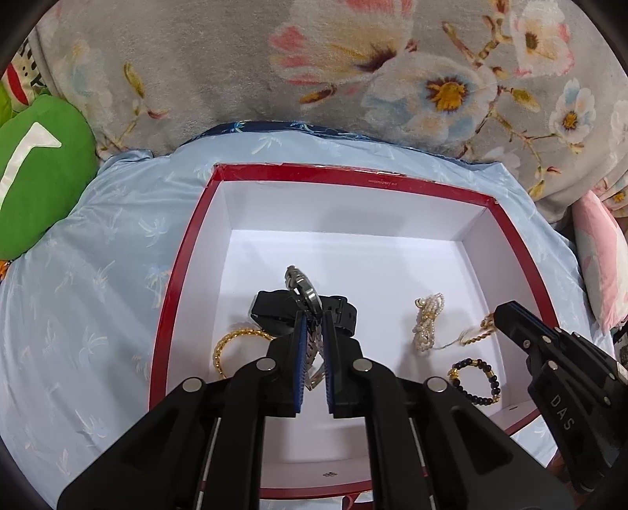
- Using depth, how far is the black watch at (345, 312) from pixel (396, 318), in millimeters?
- Straight line: 70 millimeters.
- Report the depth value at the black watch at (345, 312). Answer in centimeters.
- Roughly 19.3 centimeters from the viewpoint.
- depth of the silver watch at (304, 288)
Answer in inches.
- About 5.2 inches from the camera.
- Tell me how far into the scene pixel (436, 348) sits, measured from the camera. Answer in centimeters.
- Looks like 21.2 centimeters.
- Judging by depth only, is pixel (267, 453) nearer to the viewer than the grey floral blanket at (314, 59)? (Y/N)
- Y
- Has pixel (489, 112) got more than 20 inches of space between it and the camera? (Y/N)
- N
